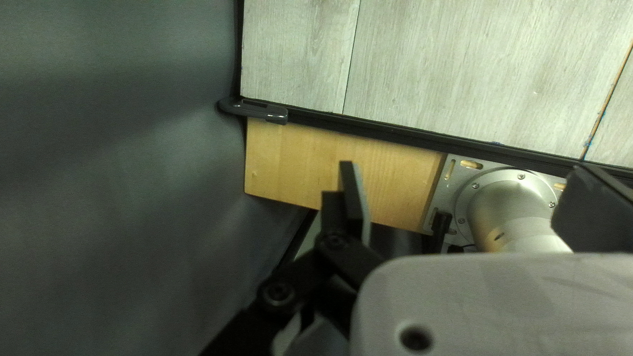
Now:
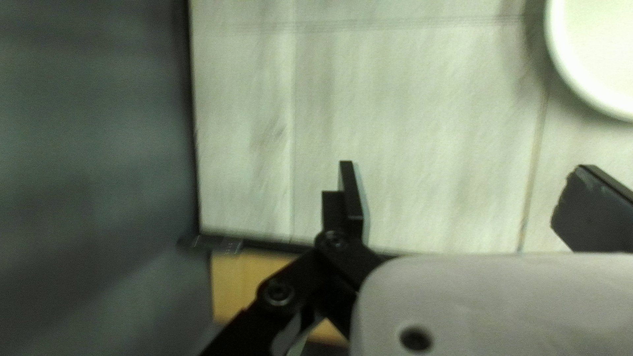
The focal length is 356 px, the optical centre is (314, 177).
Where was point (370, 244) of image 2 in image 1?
[427, 127]
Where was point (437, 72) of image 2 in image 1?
out of view
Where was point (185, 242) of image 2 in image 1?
[222, 106]
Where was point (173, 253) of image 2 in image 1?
[212, 115]
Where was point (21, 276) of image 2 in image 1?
[70, 85]
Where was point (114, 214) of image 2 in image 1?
[162, 48]
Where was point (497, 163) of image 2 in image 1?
[591, 44]
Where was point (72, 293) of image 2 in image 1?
[119, 124]
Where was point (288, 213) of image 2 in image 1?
[342, 85]
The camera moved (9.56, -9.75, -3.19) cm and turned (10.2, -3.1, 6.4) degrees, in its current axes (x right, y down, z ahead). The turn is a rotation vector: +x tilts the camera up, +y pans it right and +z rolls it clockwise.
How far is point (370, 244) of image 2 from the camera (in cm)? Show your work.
Match in image 1: (427, 127)
Lens distortion: small
Without the rotation = (427, 127) rotated by (-10.2, 3.1, -6.4) degrees = (444, 177)
Disparity in x = 444 - 370 = 74 px
Pixels from centre = 444 - 314 = 130 px
Depth = (focal length * move right - pixels from centre * move ahead) / disparity = (356 * 9.56 - 130 * (-3.19)) / 74 = (3403.36 - (-414.7)) / 74 = 3818.06 / 74 = 51.6 cm
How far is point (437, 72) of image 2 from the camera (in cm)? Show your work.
Match in image 1: out of view, so can't triangulate
Estimated depth ~ 43.8 cm
